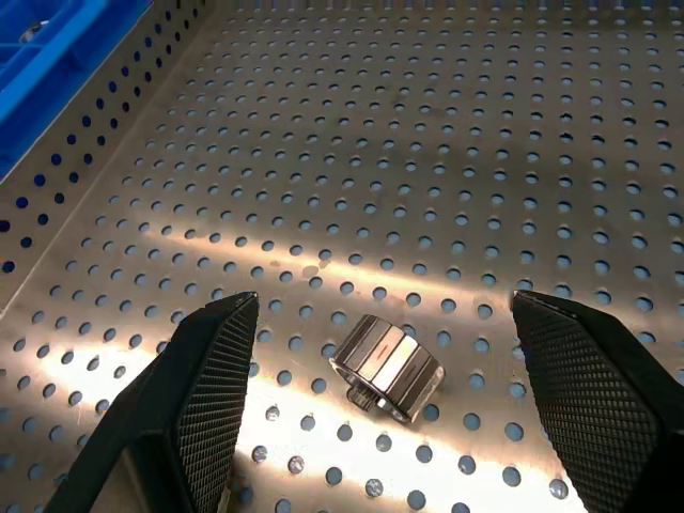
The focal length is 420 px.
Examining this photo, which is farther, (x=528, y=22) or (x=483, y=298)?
(x=528, y=22)

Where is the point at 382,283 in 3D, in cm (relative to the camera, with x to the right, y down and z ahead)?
(2.3, 1.3, 21.1)

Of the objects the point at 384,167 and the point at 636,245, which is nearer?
the point at 636,245

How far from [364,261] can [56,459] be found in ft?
0.557

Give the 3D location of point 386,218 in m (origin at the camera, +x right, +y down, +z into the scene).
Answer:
(0.027, -0.021, 0.232)

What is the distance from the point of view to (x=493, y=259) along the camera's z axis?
0.210 metres

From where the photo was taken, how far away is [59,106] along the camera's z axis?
0.253 metres

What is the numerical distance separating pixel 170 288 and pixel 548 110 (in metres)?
0.246

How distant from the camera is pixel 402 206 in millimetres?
234

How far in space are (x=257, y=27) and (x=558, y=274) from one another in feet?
0.995

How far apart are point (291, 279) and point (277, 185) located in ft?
0.217

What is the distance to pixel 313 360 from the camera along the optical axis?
0.195m

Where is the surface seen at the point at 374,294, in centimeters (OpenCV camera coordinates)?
(1.9, 1.8, 20.9)

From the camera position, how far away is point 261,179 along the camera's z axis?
0.259 metres

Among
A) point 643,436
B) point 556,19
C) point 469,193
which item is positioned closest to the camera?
point 643,436

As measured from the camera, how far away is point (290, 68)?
0.314 m

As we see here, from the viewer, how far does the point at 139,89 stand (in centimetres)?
30.3

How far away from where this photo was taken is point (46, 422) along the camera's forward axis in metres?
0.198

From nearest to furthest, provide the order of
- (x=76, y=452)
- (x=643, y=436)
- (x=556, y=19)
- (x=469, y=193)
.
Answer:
1. (x=643, y=436)
2. (x=76, y=452)
3. (x=469, y=193)
4. (x=556, y=19)

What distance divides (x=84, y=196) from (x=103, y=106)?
6.1 centimetres

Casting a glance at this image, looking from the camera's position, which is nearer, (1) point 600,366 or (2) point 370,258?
(1) point 600,366

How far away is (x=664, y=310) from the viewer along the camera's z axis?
0.613ft

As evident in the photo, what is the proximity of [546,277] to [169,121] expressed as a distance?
0.264 m
